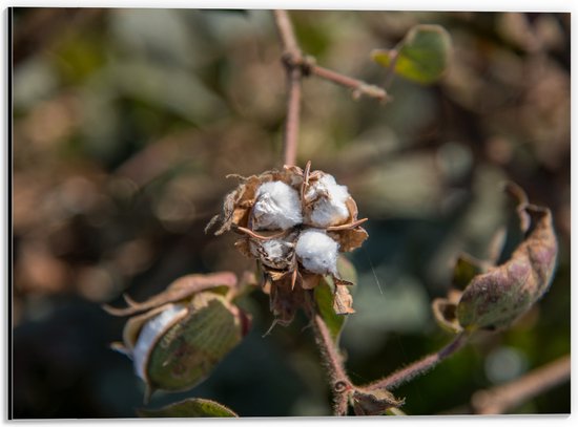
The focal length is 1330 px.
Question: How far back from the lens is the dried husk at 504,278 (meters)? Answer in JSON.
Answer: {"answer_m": 0.483}

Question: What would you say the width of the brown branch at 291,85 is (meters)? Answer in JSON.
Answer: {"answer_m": 0.005}

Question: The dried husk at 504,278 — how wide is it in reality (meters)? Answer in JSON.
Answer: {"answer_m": 0.032}

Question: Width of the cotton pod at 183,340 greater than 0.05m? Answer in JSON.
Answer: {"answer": false}

